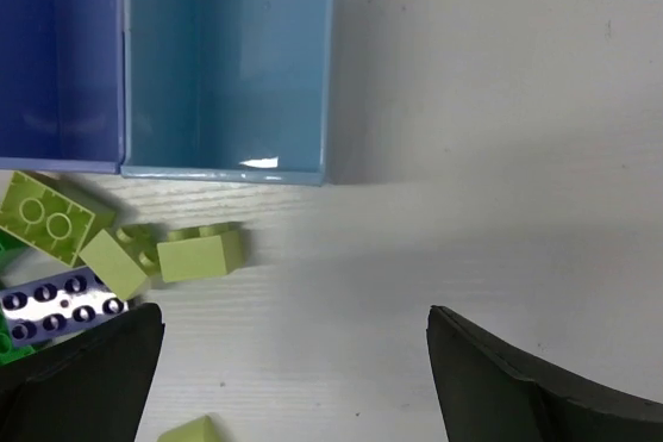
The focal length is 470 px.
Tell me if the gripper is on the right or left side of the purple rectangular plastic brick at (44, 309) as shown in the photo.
right

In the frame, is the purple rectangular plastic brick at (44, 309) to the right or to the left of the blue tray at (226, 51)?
left

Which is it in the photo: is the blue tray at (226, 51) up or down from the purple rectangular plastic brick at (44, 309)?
up

